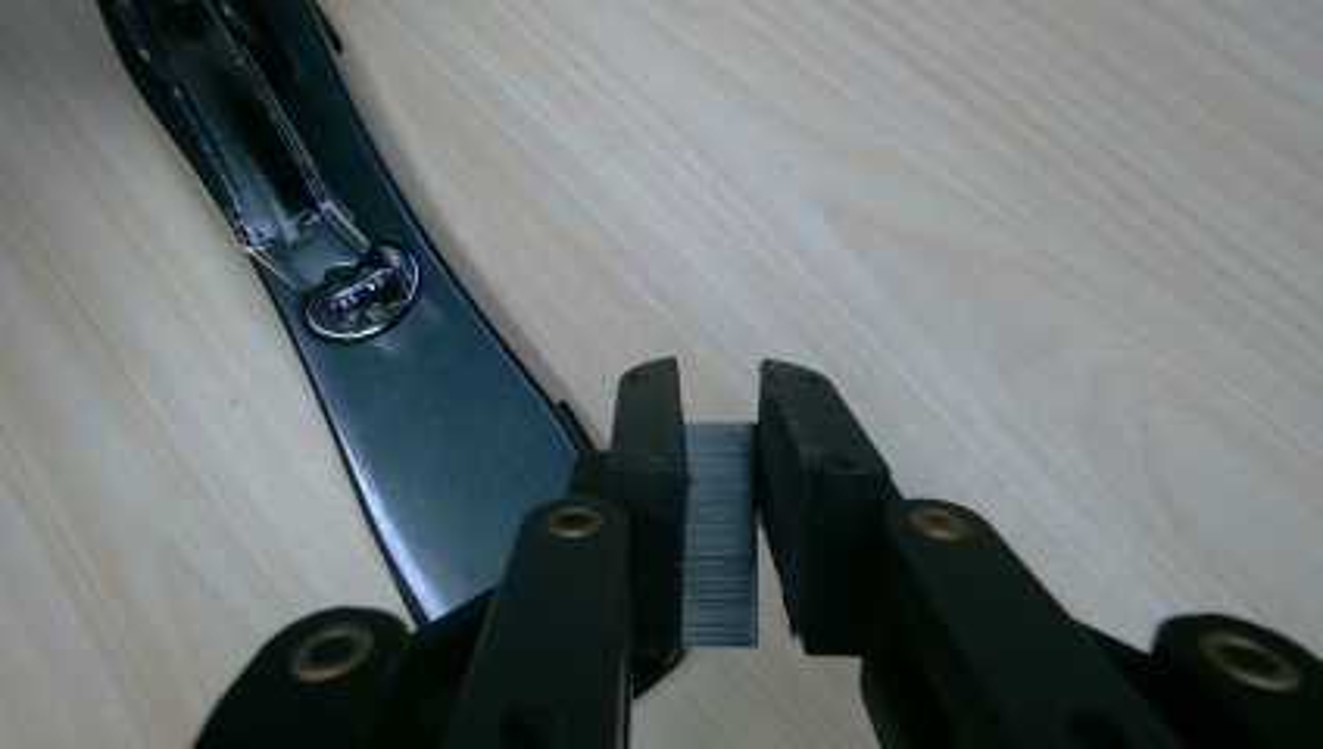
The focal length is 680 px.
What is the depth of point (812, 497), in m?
0.073
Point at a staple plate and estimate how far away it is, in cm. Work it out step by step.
Position in the image: (363, 291)
Edge pixels: (309, 325), (420, 266)
Apparent size = √((420 - 309)² + (325 - 266)²) = 126 px
Actual size ≈ 2.9 cm
Depth = focal length × actual size / apparent size = 680 × 2.9 / 126 = 15.7 cm
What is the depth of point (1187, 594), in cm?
14.6
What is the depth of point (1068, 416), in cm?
15.9
